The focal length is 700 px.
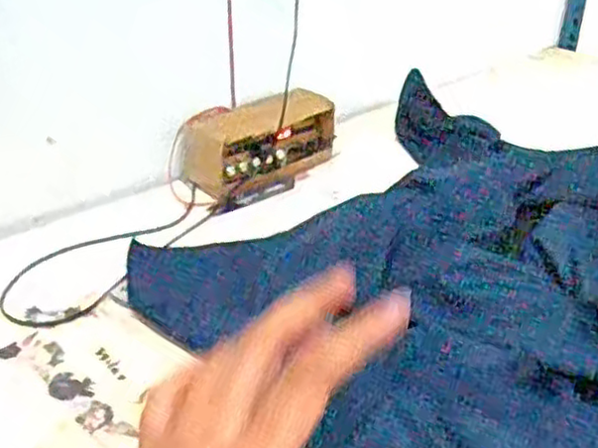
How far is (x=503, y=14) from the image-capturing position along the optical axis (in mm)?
1257

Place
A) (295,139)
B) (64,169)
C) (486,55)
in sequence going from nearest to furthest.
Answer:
(64,169) < (295,139) < (486,55)

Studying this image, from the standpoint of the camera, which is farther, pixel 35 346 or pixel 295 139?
pixel 295 139

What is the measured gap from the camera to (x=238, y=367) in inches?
10.28

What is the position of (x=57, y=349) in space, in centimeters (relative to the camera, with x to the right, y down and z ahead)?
(-20.1, 10.4, 58.2)

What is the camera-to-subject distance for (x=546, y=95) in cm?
111.5

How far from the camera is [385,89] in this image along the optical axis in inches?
39.95

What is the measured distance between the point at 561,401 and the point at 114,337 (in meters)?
0.358

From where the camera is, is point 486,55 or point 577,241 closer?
point 577,241

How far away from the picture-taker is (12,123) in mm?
664

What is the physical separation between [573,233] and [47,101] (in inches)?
19.62

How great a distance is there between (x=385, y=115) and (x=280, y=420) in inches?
30.78

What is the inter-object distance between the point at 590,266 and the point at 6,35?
51.5 centimetres

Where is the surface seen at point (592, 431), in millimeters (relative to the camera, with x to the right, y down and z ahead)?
(174, 124, 421)

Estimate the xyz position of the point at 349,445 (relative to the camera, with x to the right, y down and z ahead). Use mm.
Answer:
(27, 117, 371)

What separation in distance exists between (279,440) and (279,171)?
2.009 feet

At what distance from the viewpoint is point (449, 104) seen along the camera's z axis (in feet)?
3.362

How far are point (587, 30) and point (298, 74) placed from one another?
610mm

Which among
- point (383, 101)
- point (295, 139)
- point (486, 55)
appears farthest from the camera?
point (486, 55)

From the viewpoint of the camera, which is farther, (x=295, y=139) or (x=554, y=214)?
(x=295, y=139)

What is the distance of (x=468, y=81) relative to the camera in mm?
1106

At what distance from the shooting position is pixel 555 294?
0.511 meters

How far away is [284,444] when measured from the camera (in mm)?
236
